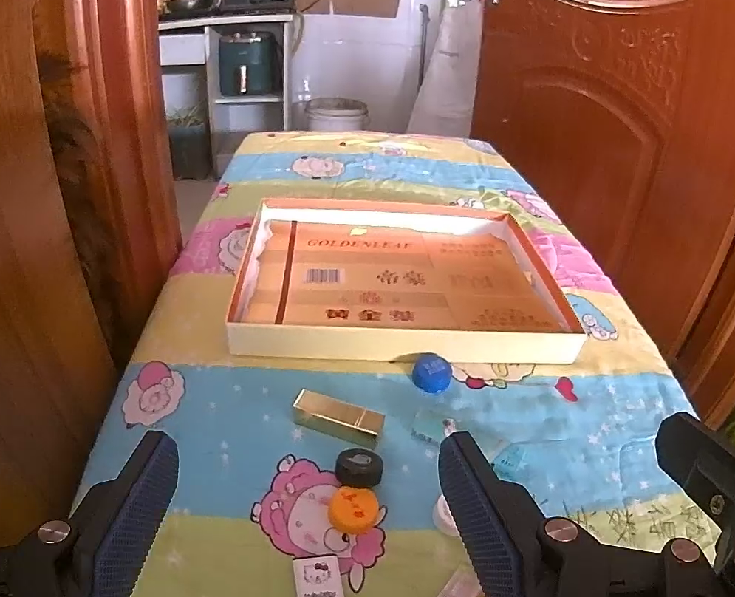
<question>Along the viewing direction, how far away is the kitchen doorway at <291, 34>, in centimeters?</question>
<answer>167.2 cm</answer>
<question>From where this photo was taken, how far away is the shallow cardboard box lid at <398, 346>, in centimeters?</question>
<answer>35.3 cm</answer>
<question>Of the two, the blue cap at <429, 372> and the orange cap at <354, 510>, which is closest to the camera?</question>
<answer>the orange cap</answer>
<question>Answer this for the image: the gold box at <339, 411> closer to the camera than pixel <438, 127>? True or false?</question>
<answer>true</answer>
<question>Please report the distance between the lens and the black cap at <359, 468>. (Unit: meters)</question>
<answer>0.262 m</answer>
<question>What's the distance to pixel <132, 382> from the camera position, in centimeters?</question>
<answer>31.5 cm</answer>
